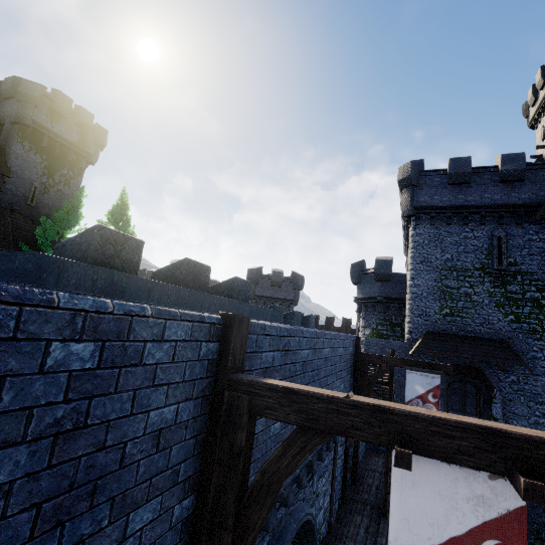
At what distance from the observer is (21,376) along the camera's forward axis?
6.08 ft

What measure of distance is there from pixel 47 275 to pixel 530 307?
77.0 ft

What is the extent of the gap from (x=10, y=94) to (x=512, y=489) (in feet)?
124

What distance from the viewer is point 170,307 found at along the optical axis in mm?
8262

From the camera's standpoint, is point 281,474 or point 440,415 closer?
point 440,415

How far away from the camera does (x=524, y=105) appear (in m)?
34.9

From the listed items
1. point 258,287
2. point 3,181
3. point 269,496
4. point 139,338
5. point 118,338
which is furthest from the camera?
point 258,287

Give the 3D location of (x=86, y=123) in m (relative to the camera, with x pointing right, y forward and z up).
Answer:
(-17.53, 30.63, 14.19)

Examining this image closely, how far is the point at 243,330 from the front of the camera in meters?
3.80

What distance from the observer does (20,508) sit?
74.8 inches

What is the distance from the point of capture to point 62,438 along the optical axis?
209 cm

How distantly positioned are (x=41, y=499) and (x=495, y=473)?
3.13 meters

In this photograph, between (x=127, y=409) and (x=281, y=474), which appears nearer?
(x=127, y=409)

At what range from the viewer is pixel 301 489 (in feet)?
26.6

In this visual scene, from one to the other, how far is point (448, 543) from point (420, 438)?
1.09 m

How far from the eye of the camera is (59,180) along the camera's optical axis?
2987 cm

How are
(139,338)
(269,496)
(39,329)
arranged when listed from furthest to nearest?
1. (269,496)
2. (139,338)
3. (39,329)

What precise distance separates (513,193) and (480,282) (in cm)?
609

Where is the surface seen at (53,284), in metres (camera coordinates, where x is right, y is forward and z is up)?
(-3.71, 5.62, -0.19)

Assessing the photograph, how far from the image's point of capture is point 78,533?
2240mm

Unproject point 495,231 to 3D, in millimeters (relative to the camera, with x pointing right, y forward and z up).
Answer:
(14430, 20219, 2646)

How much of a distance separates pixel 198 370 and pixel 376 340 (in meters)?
20.4

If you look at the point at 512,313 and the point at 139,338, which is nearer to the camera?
the point at 139,338
